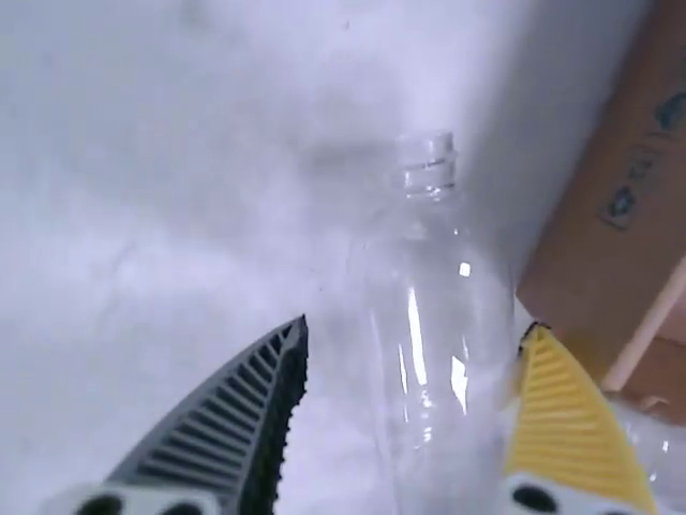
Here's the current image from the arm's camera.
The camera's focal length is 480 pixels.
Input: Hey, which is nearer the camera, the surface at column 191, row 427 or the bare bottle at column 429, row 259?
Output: The surface at column 191, row 427.
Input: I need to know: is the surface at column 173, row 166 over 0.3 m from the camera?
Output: No.
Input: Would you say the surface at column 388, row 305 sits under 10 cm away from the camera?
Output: No.
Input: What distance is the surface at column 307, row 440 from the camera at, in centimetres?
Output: 17.0 cm.
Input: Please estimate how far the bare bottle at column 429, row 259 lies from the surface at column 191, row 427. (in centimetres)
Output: 8.6 cm.
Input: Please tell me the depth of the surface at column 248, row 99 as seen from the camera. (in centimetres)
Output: 13.2 cm.
